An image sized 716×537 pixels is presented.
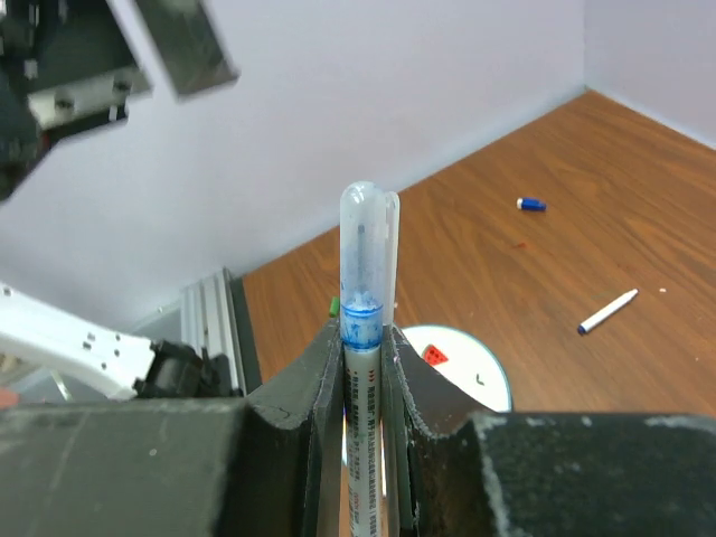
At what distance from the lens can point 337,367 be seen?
0.103m

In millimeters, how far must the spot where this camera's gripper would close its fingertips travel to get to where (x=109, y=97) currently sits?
128

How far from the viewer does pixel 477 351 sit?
51.5cm

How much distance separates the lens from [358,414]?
13.0cm

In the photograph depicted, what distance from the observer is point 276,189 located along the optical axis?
736mm

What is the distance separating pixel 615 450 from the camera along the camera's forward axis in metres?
0.032

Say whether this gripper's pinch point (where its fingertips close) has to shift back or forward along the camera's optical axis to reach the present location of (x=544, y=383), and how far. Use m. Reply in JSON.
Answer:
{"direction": "forward", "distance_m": 0.331}

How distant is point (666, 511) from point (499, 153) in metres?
0.779

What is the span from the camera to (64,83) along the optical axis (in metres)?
0.157

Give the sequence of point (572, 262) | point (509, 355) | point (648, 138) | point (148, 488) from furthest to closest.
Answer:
point (648, 138)
point (572, 262)
point (509, 355)
point (148, 488)

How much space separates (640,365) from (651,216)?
0.216m

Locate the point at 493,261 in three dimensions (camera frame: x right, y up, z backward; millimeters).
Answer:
(176, 20, -608)

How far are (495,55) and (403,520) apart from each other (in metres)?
0.773

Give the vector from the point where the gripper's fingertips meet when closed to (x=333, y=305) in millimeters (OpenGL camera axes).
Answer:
(-47, -27, -505)

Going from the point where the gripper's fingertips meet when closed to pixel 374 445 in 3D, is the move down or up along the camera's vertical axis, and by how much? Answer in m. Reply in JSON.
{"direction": "down", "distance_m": 0.035}

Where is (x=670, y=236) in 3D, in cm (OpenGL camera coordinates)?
(37.4, 4.8, -53.5)

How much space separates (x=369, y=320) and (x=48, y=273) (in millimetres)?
779

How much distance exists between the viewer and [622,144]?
2.163 ft

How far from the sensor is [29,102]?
15.3 centimetres

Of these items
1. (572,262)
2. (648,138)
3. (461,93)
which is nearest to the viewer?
(572,262)

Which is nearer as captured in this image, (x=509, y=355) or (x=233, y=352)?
(x=509, y=355)

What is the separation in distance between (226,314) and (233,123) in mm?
304

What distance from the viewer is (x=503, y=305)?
1.831 ft

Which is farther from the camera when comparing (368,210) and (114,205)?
(114,205)

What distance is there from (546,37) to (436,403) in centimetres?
80.7

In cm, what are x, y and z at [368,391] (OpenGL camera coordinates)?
(0.1, -3.3, -12.7)

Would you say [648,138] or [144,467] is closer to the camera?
[144,467]
